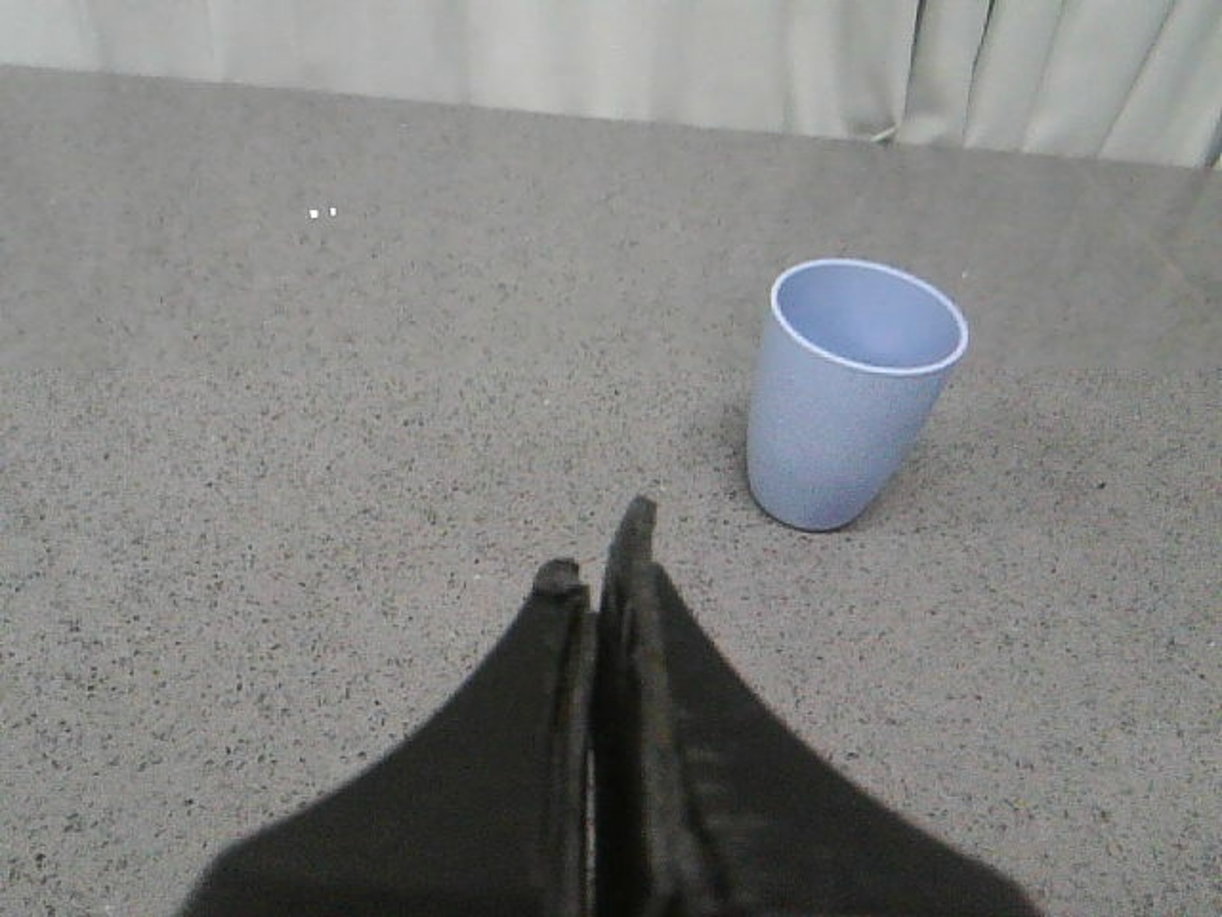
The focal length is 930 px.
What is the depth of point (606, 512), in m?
0.422
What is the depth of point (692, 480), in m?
0.443
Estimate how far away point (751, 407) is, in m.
0.408
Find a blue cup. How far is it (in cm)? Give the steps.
Position in the image: (863, 344)
Endpoints: (824, 529), (880, 263)
Size in the image = √((880 − 824)² + (529 − 263)²) = 272 px
Actual size ≈ 11.8 cm
Distance = focal length × actual size ÷ size in the image = 930 × 11.8 ÷ 272 = 40.3 cm
